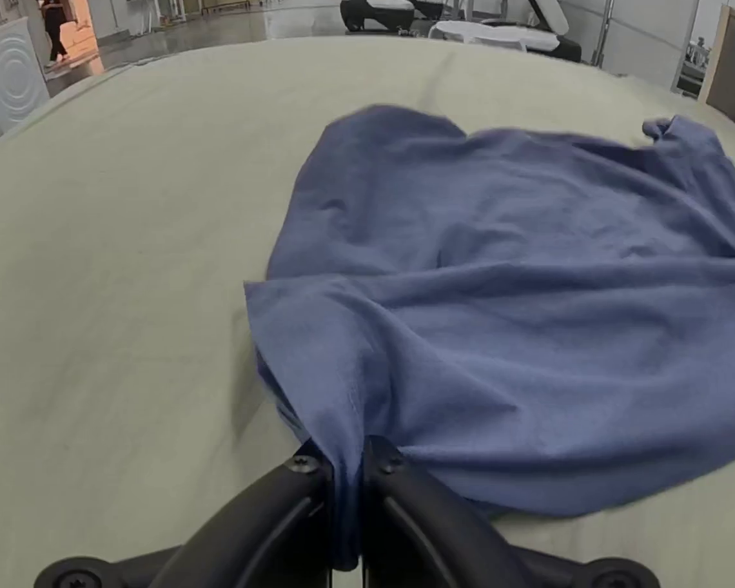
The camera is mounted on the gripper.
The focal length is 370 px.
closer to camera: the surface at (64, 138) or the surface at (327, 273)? The surface at (327, 273).
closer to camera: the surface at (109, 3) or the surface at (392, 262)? The surface at (392, 262).
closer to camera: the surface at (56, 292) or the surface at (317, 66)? The surface at (56, 292).
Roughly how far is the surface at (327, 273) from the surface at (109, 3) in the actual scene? Approximately 7469 millimeters.
